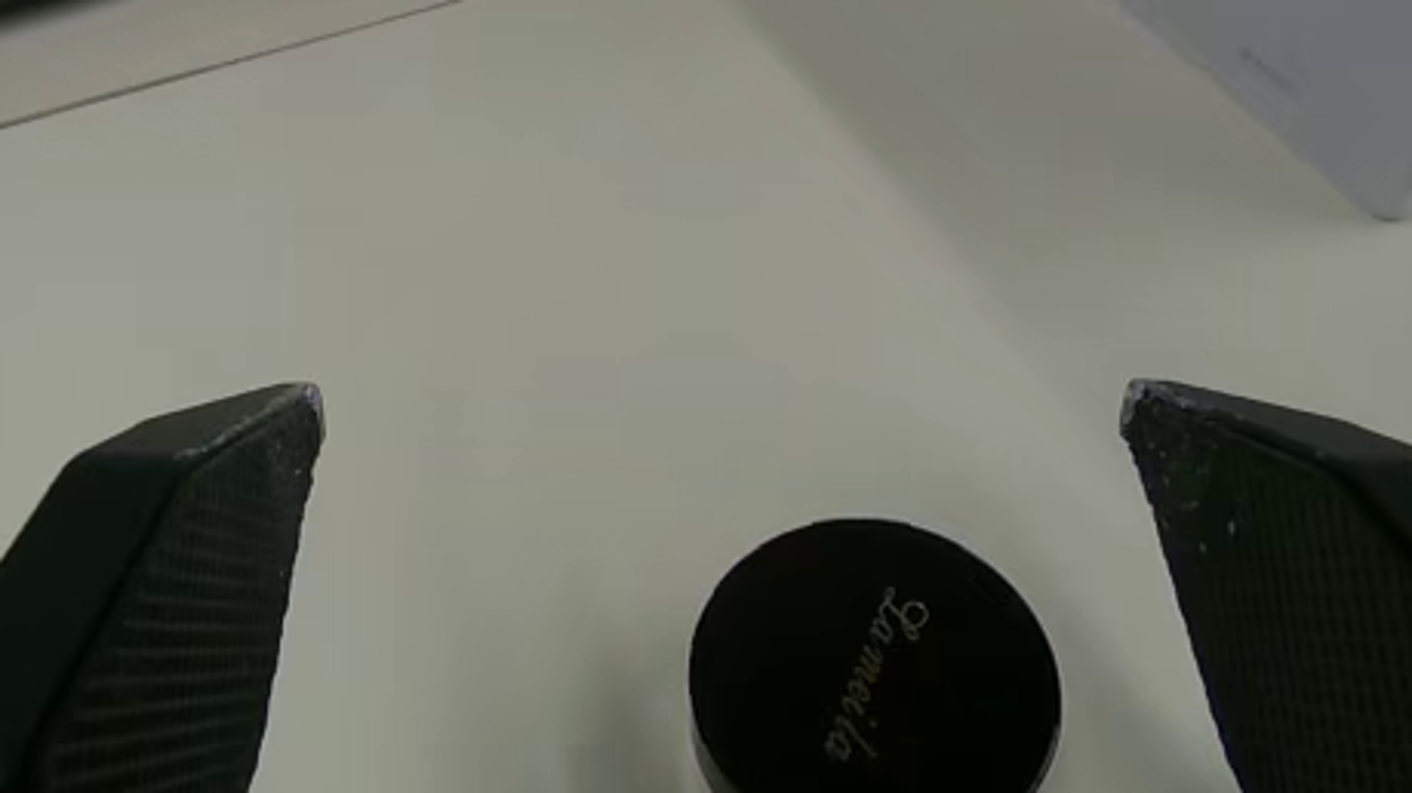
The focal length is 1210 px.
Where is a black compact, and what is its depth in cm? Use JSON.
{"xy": [872, 671], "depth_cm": 16.6}
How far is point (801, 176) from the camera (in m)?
0.277
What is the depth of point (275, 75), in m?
0.334
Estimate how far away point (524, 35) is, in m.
0.332
